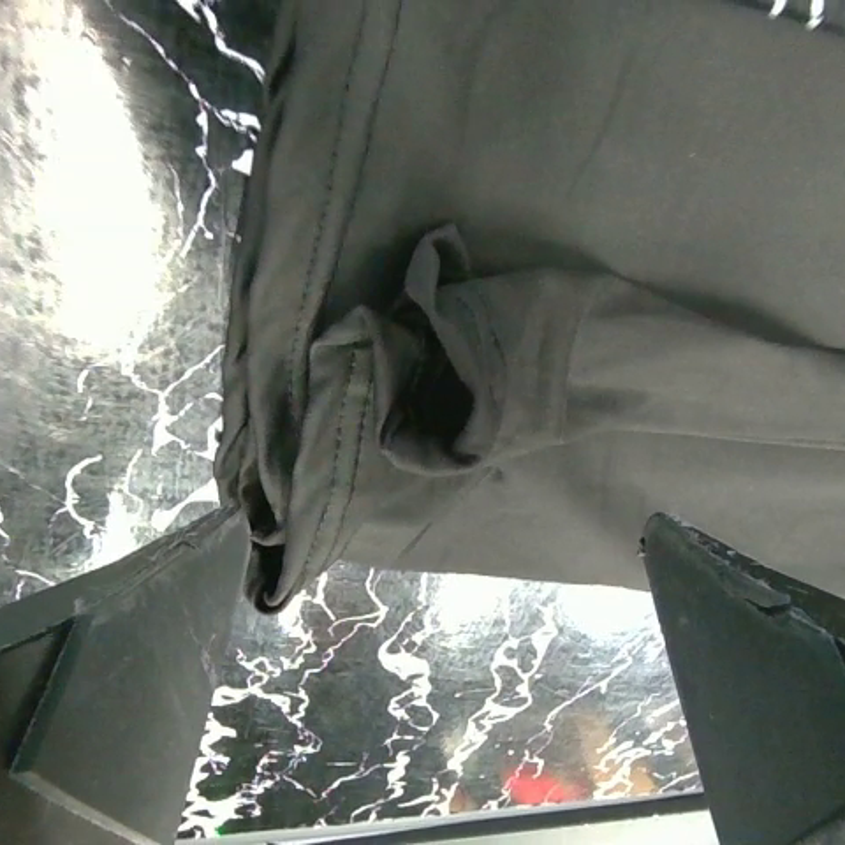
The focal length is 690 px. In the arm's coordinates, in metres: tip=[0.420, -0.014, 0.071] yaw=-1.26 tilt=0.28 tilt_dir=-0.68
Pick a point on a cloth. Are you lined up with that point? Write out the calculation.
Cloth: at (588, 264)
Going straight down, the gripper lands at: (418, 416)
Offset right in the picture ≈ 0.051 m
Offset up in the picture ≈ 0.026 m
Picture right, in the arm's axes = (cos(yaw), sin(yaw)) = (cos(-1.26), sin(-1.26)) = (0.306, -0.952)
Picture up, in the arm's axes = (-sin(yaw), cos(yaw)) = (0.952, 0.306)
Move = offset right * picture right + offset up * picture up = 0.051 * (0.306, -0.952) + 0.026 * (0.952, 0.306) = (0.040, -0.041) m
Target = tip + move = (0.420, -0.014) + (0.040, -0.041) = (0.460, -0.055) m
Length of the move = sqrt(0.040^2 + (-0.041)^2) = 0.057 m
Lined up (within 0.02 m)? 0.057 >= 0.02, so no
